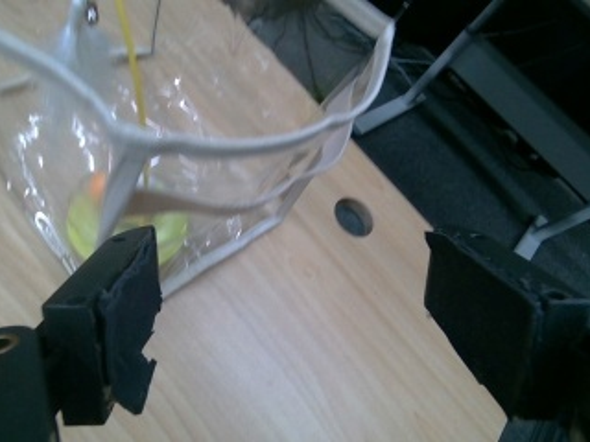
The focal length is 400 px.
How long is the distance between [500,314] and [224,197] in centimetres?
33.3

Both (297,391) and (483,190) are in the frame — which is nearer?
(297,391)

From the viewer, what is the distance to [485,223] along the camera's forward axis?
5.323 feet

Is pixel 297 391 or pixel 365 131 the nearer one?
pixel 297 391

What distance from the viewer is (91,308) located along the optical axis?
0.202 feet

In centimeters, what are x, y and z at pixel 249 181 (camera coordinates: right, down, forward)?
(-4.7, -4.1, 41.1)

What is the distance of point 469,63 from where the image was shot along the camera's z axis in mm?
1570

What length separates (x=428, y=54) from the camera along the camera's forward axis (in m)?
2.03

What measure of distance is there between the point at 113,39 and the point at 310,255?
315mm

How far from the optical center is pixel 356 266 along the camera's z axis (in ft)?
1.40

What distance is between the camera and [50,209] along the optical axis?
12.27 inches

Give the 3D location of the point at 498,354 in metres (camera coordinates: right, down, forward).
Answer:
(0.037, 0.024, 0.076)

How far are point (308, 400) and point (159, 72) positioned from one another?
1.190ft

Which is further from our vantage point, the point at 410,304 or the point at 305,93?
the point at 305,93

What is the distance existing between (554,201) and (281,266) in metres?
1.91

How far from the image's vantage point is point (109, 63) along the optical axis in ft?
1.31

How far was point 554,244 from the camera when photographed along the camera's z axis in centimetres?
174.9

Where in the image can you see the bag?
(148, 139)
